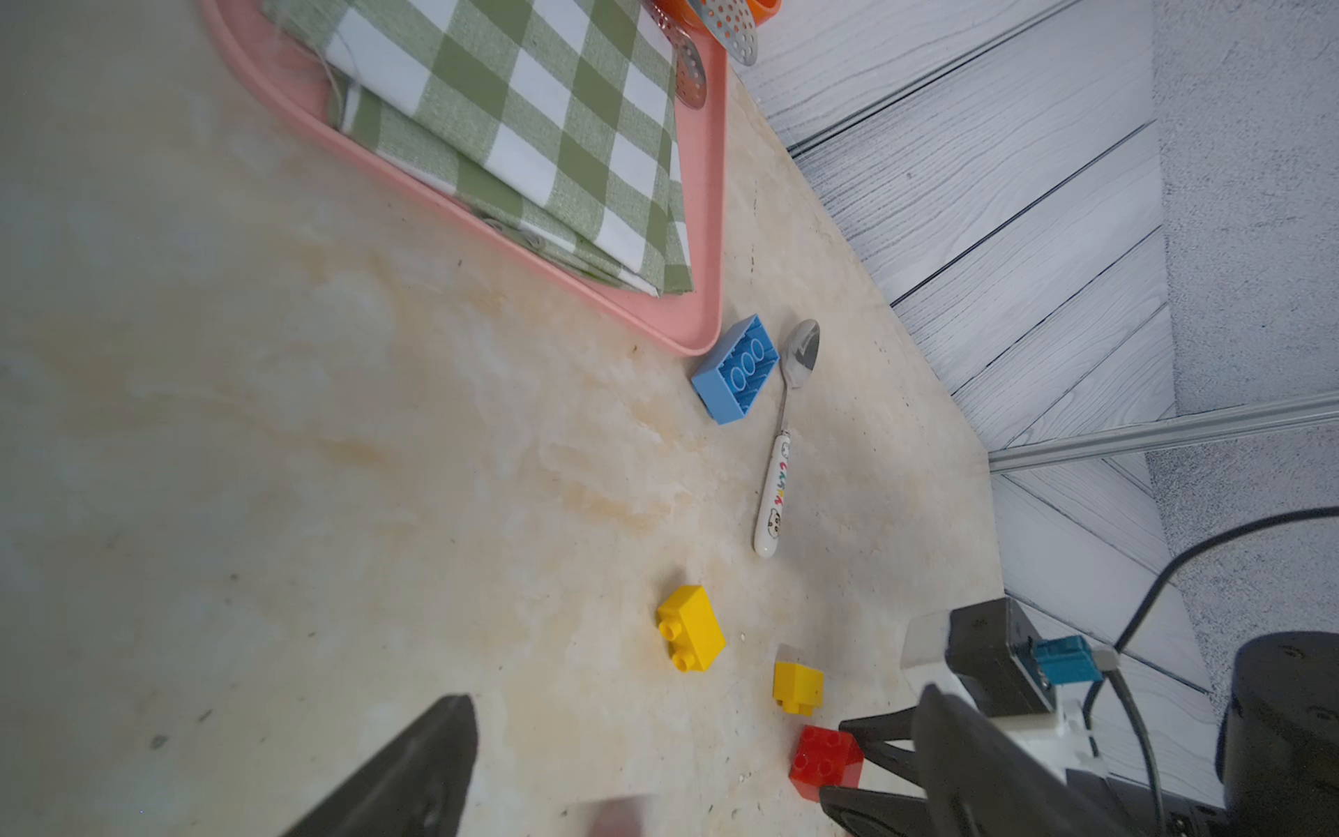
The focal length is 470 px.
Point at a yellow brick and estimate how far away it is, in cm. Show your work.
Position in the image: (690, 626)
Opposite edges: (668, 639), (715, 618)
Apparent span = √((715 - 668)² + (639 - 618)²) = 51 px
True span ≈ 2.5 cm
Distance = focal length · true span / apparent span = 470 · 2.5 / 51 = 23.0 cm
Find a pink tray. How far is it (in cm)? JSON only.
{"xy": [272, 62], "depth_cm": 14.5}
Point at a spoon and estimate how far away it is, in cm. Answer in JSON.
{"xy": [802, 344], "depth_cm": 35.6}
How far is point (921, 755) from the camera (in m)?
0.088
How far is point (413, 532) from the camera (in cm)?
15.3
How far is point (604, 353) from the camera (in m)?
0.227
